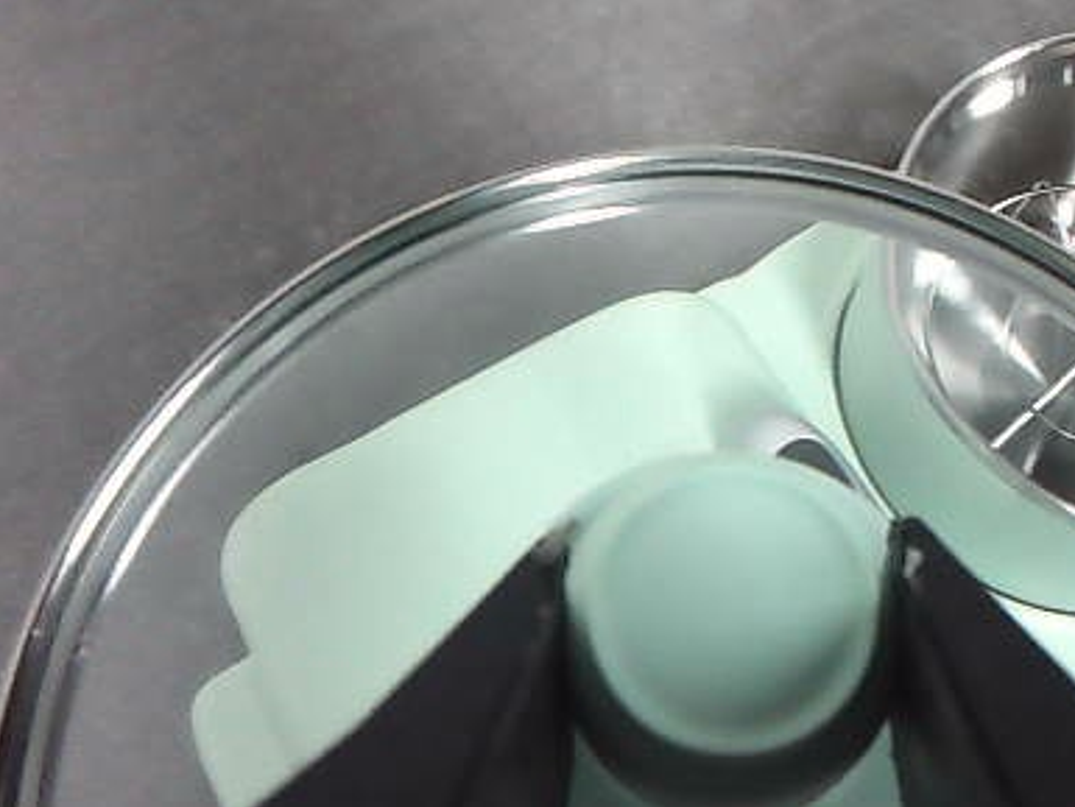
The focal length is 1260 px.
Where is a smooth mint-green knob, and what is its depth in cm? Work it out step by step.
Pixel: (724, 573)
Edge pixels: (573, 633), (875, 633)
Size in pixels = 875 − 573 = 302 px
Physical size ≈ 2.6 cm
Depth = focal length × physical size / size in pixels = 1260 × 2.6 / 302 = 10.8 cm
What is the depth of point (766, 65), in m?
0.529
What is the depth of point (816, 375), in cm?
40.9
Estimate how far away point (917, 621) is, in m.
0.101
